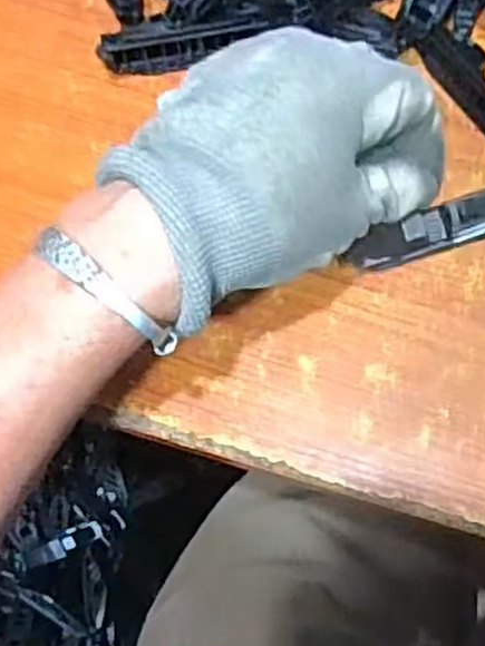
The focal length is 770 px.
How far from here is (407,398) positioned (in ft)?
1.060

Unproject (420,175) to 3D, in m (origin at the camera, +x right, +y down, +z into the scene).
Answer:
(0.074, -0.059, 0.320)

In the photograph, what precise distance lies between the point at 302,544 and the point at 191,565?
0.256 ft

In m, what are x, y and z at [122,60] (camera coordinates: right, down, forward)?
(-0.051, -0.114, 0.382)

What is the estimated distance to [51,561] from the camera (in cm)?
67.7

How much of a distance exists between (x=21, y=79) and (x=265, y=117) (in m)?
0.172

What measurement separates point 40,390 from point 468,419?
0.173m

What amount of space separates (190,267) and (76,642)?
511 mm

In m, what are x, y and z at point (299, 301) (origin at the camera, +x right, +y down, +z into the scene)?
(0.026, -0.008, 0.343)

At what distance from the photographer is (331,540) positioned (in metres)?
0.398

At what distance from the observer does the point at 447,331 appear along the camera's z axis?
330mm

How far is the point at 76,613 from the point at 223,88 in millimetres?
521

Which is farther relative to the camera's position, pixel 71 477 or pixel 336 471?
pixel 71 477

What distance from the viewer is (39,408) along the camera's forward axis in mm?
258

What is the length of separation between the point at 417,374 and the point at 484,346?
3.2 centimetres

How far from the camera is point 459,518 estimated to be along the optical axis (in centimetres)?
30.3

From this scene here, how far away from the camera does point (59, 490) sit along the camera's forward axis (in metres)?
0.717

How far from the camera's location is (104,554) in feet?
2.242

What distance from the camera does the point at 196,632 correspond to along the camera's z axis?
41.9cm
